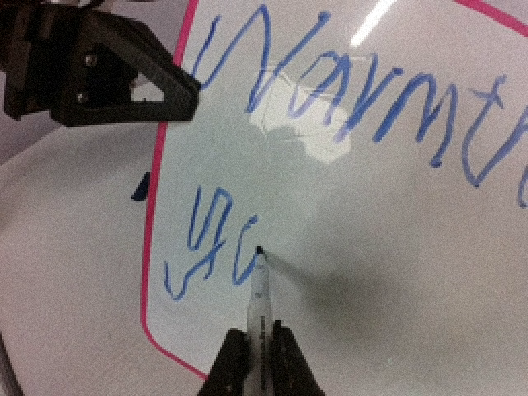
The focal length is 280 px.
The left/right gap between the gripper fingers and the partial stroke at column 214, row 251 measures 2.6 cm left.
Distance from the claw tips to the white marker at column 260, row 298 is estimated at 1.9 cm.
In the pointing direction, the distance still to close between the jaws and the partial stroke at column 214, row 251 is 6.3 cm.
